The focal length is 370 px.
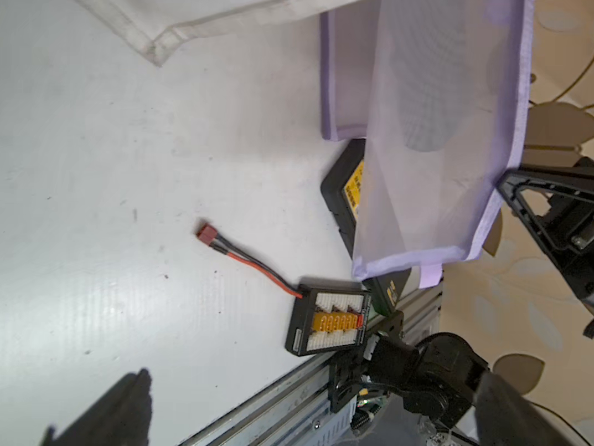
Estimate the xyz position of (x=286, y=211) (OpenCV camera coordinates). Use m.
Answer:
(-0.009, -0.012, 0.375)

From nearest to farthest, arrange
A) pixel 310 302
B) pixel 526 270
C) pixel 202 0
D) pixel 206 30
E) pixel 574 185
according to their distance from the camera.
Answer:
pixel 202 0 < pixel 206 30 < pixel 574 185 < pixel 310 302 < pixel 526 270

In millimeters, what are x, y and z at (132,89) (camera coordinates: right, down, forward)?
(-107, -83, 241)

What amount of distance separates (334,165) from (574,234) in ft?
0.759

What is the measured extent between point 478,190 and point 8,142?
29.8 cm

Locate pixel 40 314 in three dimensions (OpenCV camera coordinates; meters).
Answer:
(-0.148, 0.048, 0.229)

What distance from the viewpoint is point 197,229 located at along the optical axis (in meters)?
0.300

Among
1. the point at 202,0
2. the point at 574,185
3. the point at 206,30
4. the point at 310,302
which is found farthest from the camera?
the point at 310,302

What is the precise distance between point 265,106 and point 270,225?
106 millimetres

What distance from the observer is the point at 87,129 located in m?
0.227

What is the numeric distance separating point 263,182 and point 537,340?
638mm

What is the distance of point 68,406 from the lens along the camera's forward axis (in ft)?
0.826

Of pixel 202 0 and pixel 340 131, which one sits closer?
pixel 202 0

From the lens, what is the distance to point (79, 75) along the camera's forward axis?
217mm

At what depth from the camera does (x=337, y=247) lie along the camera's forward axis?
45.7 cm

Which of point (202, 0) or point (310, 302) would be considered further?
point (310, 302)

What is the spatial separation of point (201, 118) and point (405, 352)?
396mm

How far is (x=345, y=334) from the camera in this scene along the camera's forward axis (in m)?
0.464

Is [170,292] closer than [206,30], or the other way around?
[206,30]

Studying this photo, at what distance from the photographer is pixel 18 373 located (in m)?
0.227

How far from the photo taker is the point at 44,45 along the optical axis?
202 millimetres

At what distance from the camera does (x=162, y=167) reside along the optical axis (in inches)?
10.53

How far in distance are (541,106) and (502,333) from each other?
410mm
